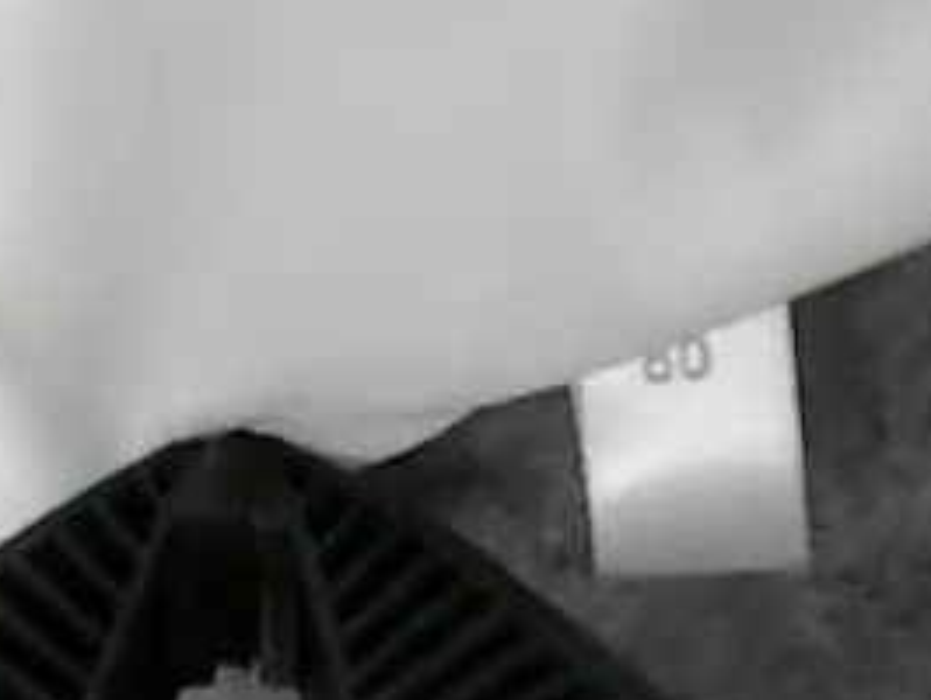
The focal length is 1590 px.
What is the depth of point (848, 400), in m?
0.119
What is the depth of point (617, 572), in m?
0.123
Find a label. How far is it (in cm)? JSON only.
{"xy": [687, 428], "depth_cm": 11.9}
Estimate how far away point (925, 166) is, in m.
0.112
